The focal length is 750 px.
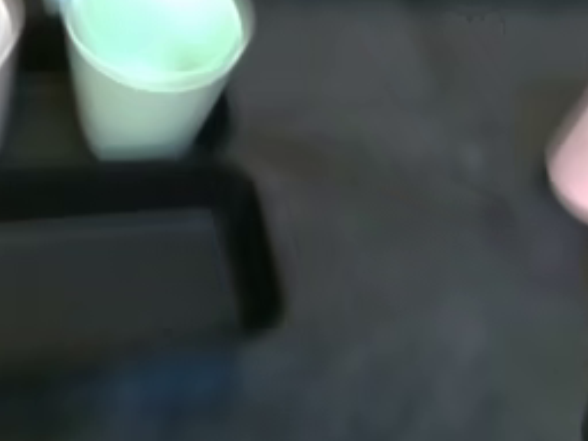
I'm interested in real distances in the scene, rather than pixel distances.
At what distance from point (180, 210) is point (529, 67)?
0.271 m

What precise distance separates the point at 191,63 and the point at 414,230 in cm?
15.1

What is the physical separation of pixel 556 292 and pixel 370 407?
0.430ft

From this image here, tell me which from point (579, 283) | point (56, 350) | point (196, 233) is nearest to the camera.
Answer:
point (56, 350)

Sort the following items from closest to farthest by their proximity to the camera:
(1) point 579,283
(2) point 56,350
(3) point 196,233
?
(2) point 56,350 → (3) point 196,233 → (1) point 579,283

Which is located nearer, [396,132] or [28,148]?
[28,148]

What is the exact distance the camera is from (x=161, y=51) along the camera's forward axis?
14.31 inches

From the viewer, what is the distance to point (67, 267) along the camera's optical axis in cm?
34.1

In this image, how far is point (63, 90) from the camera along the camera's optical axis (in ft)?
1.280

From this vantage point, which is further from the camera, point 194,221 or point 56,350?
point 194,221

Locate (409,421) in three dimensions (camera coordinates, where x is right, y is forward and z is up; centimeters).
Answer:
(5.1, 35.8, -9.1)

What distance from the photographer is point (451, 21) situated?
512 mm

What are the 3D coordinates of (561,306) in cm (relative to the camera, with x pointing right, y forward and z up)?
(13.8, 41.6, -4.4)

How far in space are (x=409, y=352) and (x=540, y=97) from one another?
0.213 meters

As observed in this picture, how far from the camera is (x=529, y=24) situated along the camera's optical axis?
1.757 feet

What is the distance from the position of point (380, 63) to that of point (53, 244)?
237mm

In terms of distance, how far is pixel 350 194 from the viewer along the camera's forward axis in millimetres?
411

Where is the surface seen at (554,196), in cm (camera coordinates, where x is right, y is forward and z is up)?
(14.9, 45.5, 1.5)

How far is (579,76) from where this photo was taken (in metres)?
0.520

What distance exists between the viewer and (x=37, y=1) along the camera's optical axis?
14.66 inches

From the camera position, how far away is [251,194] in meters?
0.348

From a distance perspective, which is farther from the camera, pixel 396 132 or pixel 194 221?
pixel 396 132

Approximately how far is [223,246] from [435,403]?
4.82 inches
